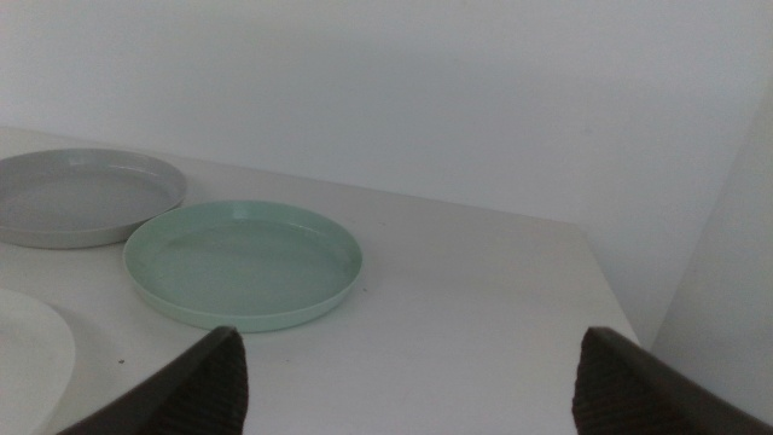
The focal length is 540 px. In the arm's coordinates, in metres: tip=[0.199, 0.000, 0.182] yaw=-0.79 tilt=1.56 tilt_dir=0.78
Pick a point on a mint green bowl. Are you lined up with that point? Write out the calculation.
Mint green bowl: pixel (242, 261)
Where the gripper would land, going straight down: below the picture
Offset right in the picture ≈ -0.112 m
Offset up in the picture ≈ 0.314 m
Picture right, in the arm's axes = (cos(yaw), sin(yaw)) = (cos(-0.79), sin(-0.79)) = (0.704, -0.710)
Picture up, in the arm's axes = (-sin(yaw), cos(yaw)) = (0.710, 0.704)
Move = offset right * picture right + offset up * picture up = -0.112 * (0.704, -0.710) + 0.314 * (0.710, 0.704) = (0.144, 0.301) m
Goal = tip + move = (0.199, 0.000) + (0.144, 0.301) = (0.343, 0.301) m
Length of the move = sqrt(0.144^2 + 0.301^2) = 0.334 m
Lined up (within 0.02 m)? 0.334 >= 0.02, so no
